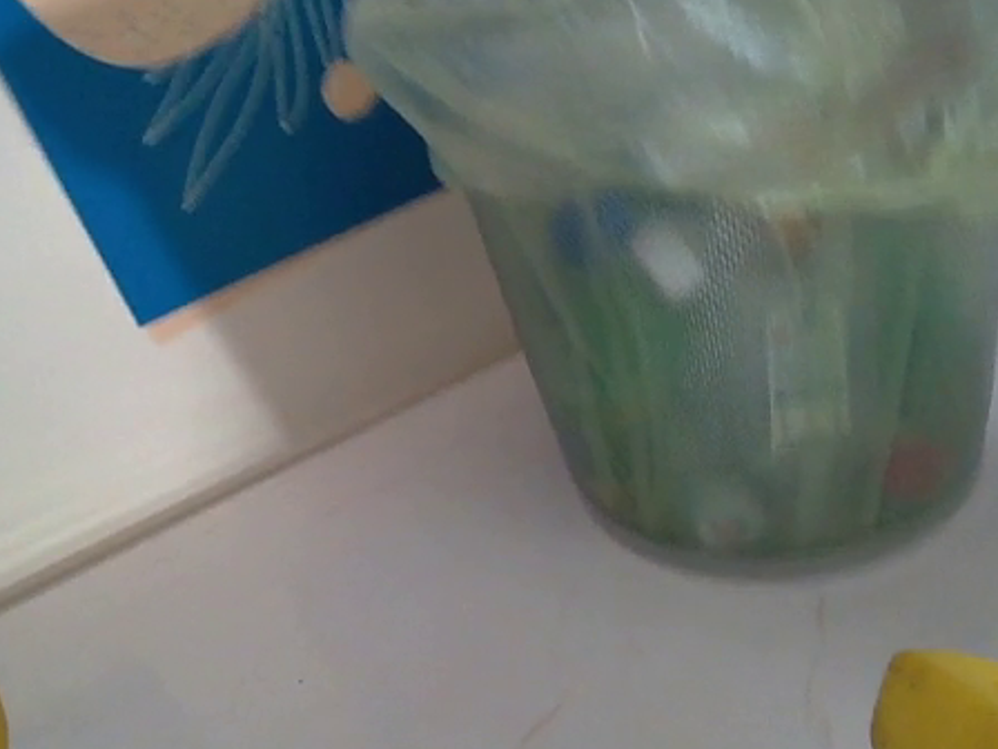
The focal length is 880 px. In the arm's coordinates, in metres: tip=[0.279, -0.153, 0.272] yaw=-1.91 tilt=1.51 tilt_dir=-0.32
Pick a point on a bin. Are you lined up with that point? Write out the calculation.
Bin: pixel (754, 288)
Where the gripper would land, going straight down: below the image
Gap right in the image ≈ 0.096 m
Gap up in the image ≈ 0.226 m
Image right, in the arm's axes = (cos(yaw), sin(yaw)) = (cos(-1.91), sin(-1.91)) = (-0.333, -0.943)
Image up, in the arm's axes = (-sin(yaw), cos(yaw)) = (0.943, -0.333)
Move = gap right × image right + gap up × image up = 0.096 × (-0.333, -0.943) + 0.226 × (0.943, -0.333) = (0.181, -0.166) m
Target = tip + move = (0.279, -0.153) + (0.181, -0.166) = (0.460, -0.319) m
Distance to move = √(0.181² + (-0.166)²) = 0.246 m
Lined up (within 0.02 m)? 0.246 ≥ 0.02, so no
